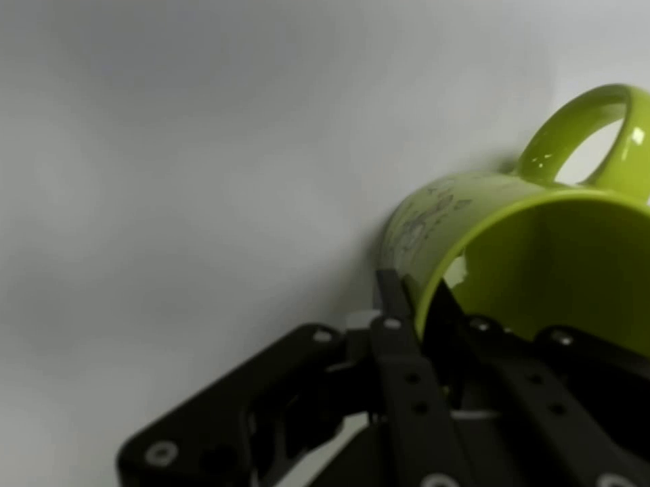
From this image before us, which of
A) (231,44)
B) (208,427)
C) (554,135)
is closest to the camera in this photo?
(208,427)

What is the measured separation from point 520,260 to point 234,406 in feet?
0.552

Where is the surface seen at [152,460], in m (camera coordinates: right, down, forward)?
(-0.029, 0.036, 0.082)

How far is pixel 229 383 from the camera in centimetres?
10.3

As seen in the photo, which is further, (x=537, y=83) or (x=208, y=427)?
(x=537, y=83)

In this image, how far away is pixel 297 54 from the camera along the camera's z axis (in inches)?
8.57

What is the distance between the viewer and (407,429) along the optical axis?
0.083 m

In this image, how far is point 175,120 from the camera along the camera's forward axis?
225mm

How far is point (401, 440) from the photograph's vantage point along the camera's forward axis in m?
0.080

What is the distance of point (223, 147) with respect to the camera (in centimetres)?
22.7

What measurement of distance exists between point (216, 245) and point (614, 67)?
0.193 m

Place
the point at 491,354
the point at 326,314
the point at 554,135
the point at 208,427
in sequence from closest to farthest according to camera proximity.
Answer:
the point at 208,427 < the point at 491,354 < the point at 554,135 < the point at 326,314

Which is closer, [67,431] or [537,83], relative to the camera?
[537,83]

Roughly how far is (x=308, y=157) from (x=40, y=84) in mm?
125

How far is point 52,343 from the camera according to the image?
0.818 feet

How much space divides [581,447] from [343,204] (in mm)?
164

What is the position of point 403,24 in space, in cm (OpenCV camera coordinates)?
(3.4, -9.4, 21.4)

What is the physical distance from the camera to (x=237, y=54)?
21.8cm

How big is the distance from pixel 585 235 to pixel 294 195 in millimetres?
121

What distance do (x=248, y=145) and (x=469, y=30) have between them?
0.354 feet

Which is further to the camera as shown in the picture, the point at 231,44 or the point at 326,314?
the point at 326,314

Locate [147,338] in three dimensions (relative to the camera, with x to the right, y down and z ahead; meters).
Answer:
(-0.089, 0.048, 0.247)

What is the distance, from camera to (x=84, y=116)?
0.226m
